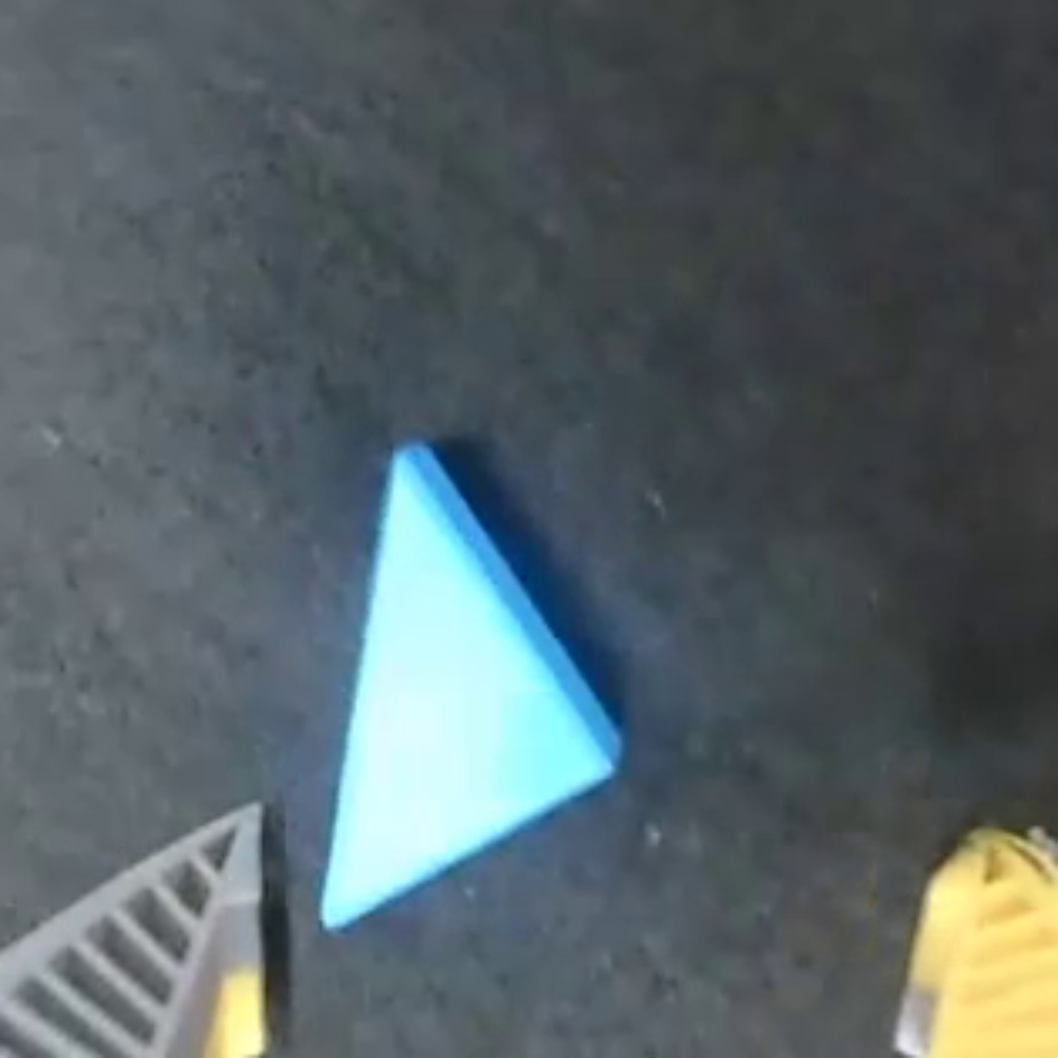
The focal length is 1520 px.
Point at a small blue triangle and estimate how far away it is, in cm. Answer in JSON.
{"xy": [458, 690], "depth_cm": 13.9}
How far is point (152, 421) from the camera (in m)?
0.152
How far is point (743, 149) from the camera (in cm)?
12.9
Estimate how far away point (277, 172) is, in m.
0.142
